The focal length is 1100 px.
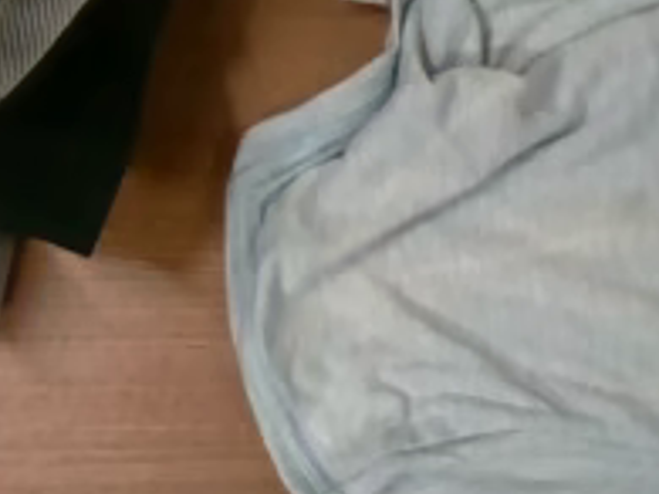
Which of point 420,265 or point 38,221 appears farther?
point 420,265

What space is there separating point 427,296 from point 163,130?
11.4cm

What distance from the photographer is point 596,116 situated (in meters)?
0.41

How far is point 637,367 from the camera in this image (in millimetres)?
400

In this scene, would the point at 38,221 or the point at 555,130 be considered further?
the point at 555,130

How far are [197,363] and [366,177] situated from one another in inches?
3.62

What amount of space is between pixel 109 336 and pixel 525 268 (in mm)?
153

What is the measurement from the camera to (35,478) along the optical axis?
422 mm

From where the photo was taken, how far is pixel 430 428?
16.02 inches

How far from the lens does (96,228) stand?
0.38 m

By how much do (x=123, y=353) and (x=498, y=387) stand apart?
0.14 metres

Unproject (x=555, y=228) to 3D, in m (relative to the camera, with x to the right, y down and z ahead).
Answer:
(0.085, -0.007, 0.411)

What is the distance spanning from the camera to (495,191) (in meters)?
0.42

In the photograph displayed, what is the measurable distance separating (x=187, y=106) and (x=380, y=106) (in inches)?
2.75

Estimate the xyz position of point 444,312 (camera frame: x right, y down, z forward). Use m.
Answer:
(0.043, 0.024, 0.411)

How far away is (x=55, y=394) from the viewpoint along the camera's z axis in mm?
425

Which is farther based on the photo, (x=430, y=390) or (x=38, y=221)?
(x=430, y=390)

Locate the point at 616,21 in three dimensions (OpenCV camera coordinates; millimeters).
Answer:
(111, -88, 420)

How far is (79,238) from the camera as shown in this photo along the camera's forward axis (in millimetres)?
376

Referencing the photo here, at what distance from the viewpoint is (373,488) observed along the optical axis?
1.332ft

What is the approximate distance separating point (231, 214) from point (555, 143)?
0.12m
